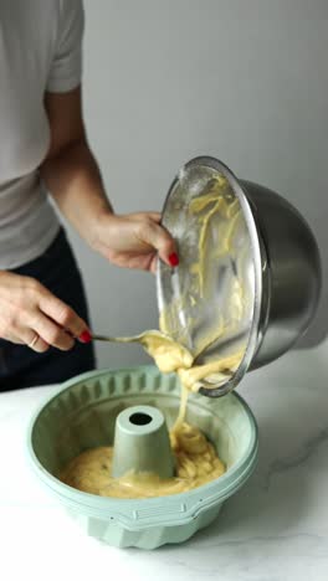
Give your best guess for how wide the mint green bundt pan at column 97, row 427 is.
0.8 feet
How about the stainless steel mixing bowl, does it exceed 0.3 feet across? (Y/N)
Y
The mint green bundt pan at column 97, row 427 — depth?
4.1 feet
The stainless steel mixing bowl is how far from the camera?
4.1 feet
